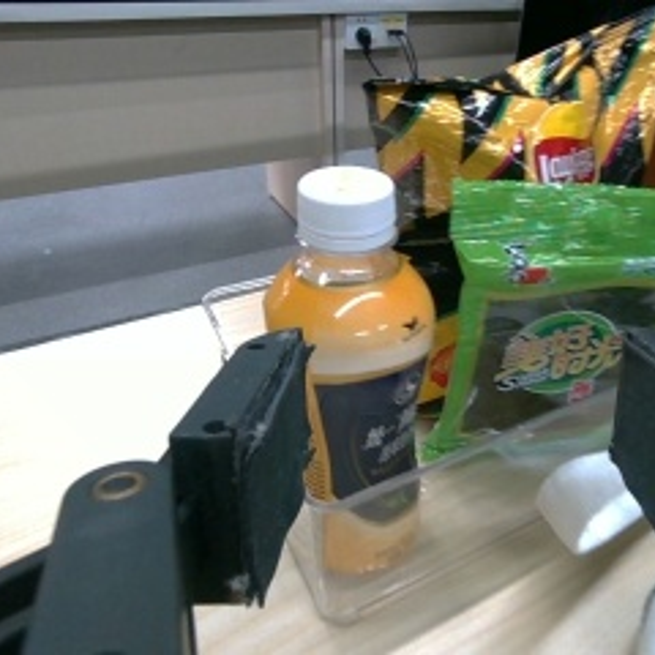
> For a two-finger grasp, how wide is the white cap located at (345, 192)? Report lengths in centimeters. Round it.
3 cm.
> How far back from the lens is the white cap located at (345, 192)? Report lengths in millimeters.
182 mm.
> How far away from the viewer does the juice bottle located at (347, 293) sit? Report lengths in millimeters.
191 mm.
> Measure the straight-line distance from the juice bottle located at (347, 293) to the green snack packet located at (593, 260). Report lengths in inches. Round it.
4 in.
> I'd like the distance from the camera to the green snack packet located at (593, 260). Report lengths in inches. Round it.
9 in.
